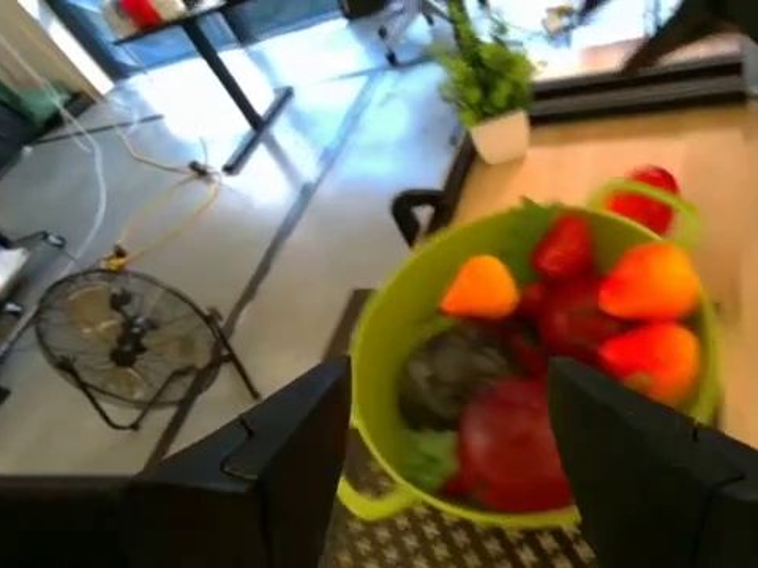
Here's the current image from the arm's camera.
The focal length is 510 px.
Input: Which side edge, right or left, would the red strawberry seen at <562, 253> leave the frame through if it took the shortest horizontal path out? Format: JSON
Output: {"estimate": "right"}
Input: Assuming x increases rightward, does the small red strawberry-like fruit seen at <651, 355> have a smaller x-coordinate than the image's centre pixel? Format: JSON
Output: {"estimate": "no"}
